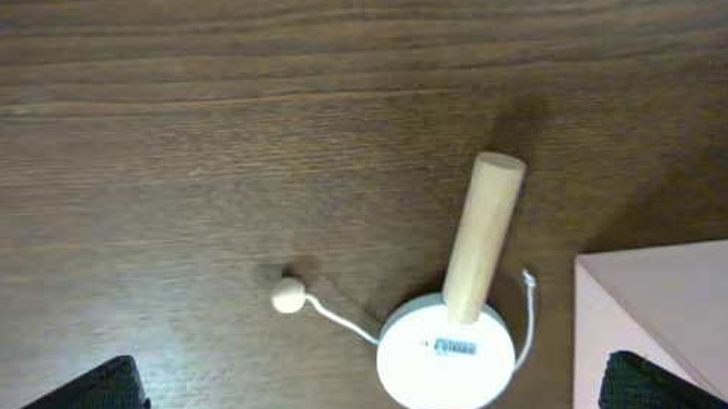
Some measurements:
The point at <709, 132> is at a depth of 15.7 cm.
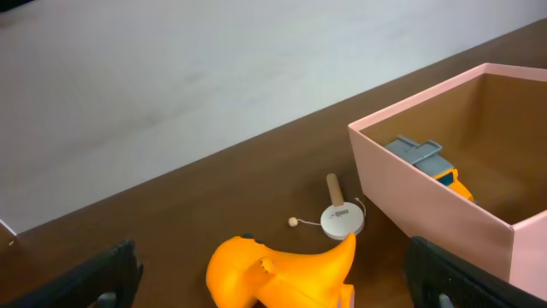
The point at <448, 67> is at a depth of 59.7 cm.
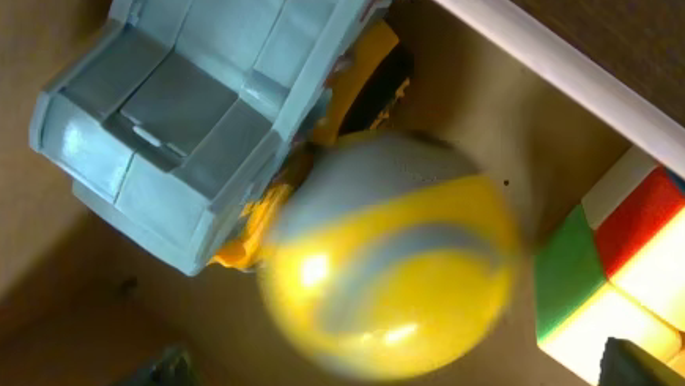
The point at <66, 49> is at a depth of 12.3 cm.
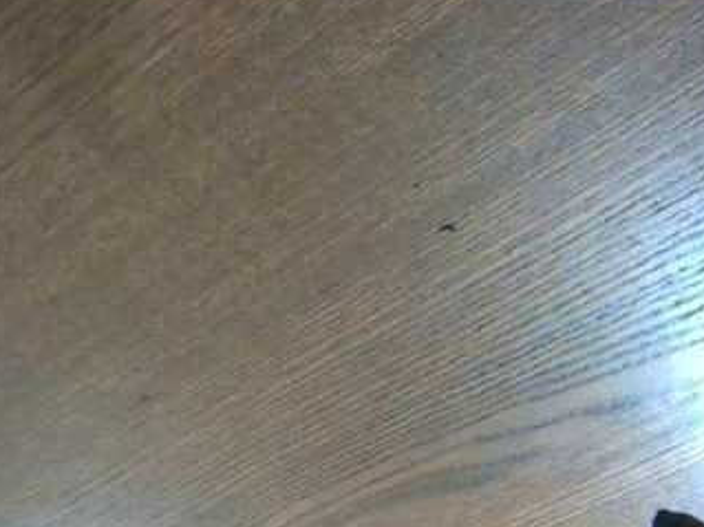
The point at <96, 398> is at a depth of 22.3 cm.
